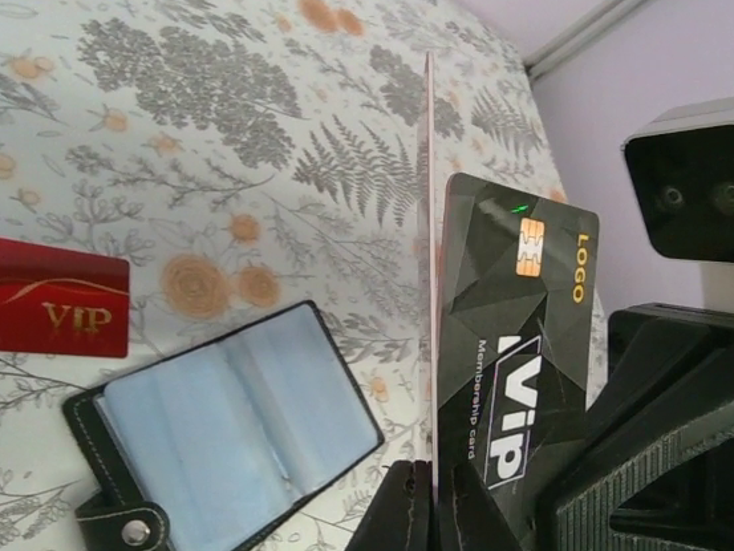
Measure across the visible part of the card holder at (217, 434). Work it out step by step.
Physical span ≈ 16.4 cm
Edges: (79, 524), (357, 385)
Span in the image = √((357 - 79)² + (524 - 385)²) = 311 px
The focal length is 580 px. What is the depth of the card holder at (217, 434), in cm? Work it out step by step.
Distance = focal length × physical span / span in the image = 580 × 16.4 / 311 = 30.6 cm
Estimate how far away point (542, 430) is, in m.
0.123
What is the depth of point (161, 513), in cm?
22.8
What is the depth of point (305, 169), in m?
0.420
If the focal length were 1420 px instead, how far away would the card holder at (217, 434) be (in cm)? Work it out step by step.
Distance = focal length × physical span / span in the image = 1420 × 16.4 / 311 = 74.9 cm
